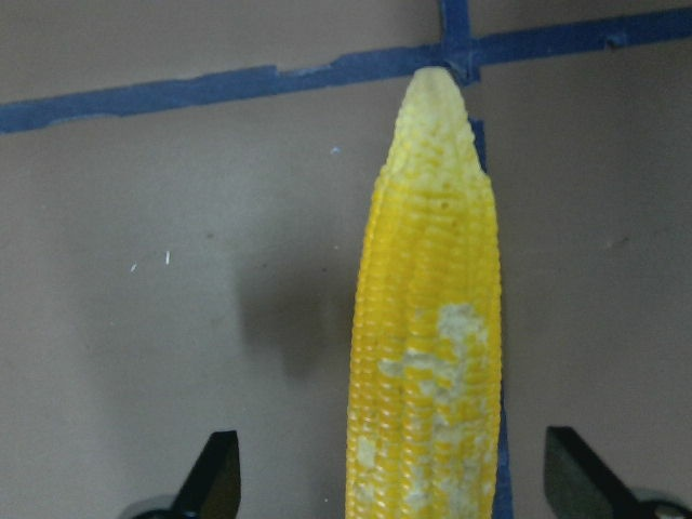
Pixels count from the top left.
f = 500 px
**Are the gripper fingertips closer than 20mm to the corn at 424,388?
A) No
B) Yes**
A

